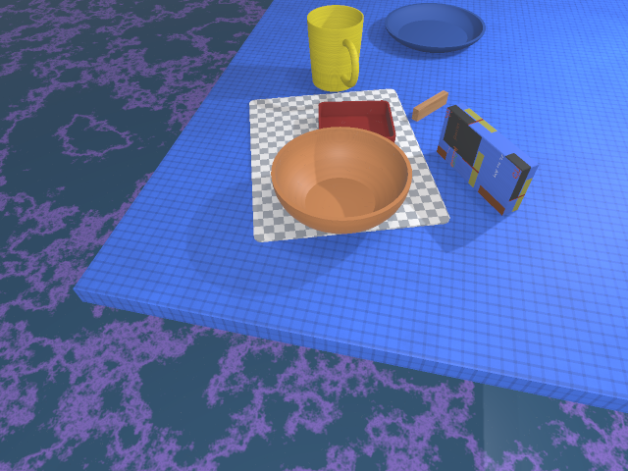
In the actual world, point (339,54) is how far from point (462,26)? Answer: 31.2cm.
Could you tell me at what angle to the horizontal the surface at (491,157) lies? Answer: 90°.
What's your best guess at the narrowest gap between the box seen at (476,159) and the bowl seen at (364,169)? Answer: 8.0cm.
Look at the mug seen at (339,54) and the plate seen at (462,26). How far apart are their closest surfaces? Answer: 10.4cm.
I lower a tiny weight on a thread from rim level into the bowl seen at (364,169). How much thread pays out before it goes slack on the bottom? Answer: 4.9cm.
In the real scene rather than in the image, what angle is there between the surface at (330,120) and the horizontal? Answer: 2°.
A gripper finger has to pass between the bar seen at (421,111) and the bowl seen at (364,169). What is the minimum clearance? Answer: 12.4cm.
